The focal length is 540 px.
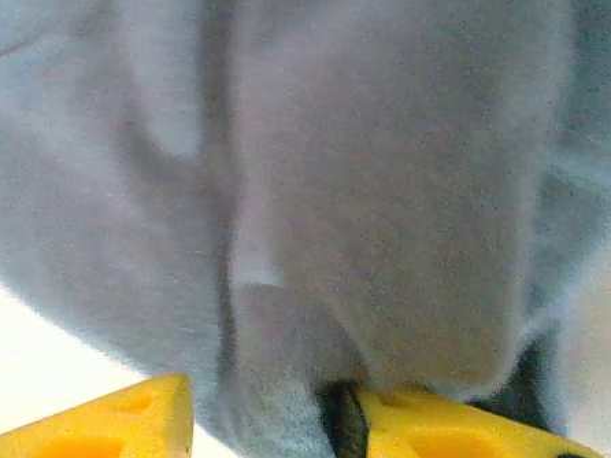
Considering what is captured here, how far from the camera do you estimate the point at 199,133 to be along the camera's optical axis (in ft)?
0.440

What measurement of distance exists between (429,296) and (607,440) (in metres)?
0.045

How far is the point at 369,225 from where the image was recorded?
10.2cm

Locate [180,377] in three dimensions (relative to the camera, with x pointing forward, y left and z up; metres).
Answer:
(0.087, 0.020, -0.024)

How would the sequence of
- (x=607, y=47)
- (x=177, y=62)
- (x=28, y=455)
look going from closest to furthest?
(x=28, y=455)
(x=607, y=47)
(x=177, y=62)

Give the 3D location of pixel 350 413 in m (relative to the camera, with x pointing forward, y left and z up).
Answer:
(0.081, -0.006, -0.027)

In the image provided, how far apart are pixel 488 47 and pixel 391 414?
6.5cm

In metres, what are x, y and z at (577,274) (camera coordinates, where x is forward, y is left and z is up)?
(0.101, -0.048, -0.008)

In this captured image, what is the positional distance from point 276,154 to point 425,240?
35 mm

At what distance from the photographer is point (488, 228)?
99 mm

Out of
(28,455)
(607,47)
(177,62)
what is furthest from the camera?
(177,62)

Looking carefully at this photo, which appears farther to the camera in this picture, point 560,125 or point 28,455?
point 560,125

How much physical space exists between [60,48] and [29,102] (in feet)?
0.072

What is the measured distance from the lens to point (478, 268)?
0.098 metres

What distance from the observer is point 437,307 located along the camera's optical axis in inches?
3.83

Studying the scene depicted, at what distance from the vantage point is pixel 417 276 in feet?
0.324

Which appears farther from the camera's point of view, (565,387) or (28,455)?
(565,387)

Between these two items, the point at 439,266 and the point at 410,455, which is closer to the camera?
the point at 410,455

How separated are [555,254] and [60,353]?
0.202m

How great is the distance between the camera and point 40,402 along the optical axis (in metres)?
0.245

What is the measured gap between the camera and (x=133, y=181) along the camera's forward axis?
145 mm

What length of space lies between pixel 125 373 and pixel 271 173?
12.2 centimetres

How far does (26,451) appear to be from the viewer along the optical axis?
0.213ft
